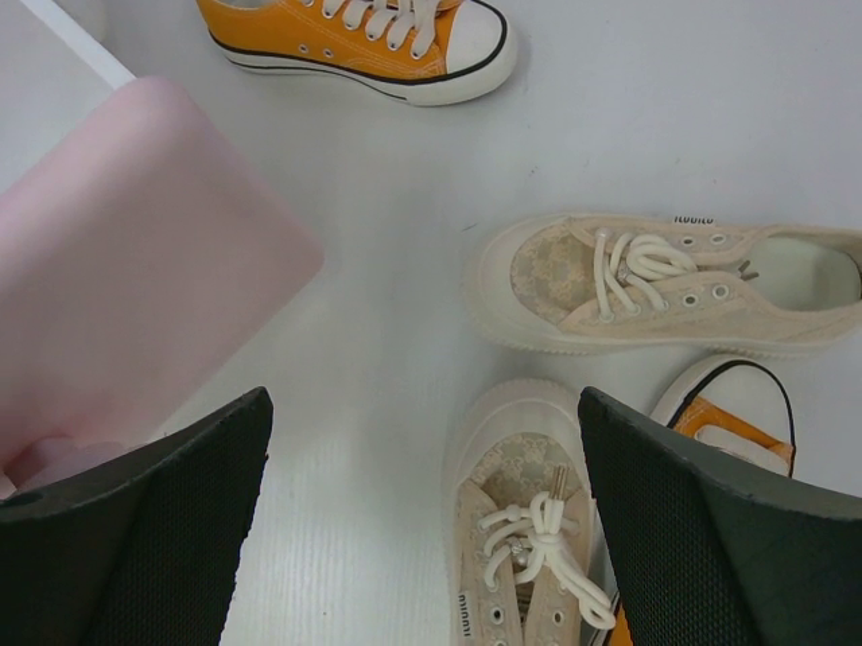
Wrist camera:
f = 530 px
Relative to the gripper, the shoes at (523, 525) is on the right.
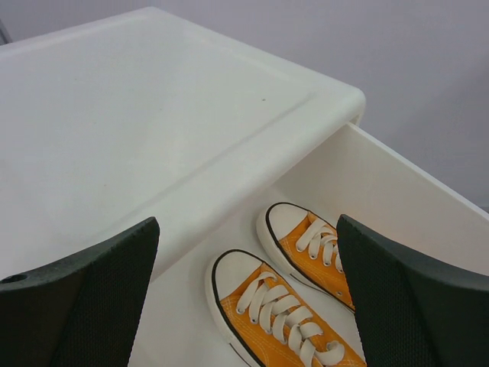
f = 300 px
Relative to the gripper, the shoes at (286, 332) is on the right.
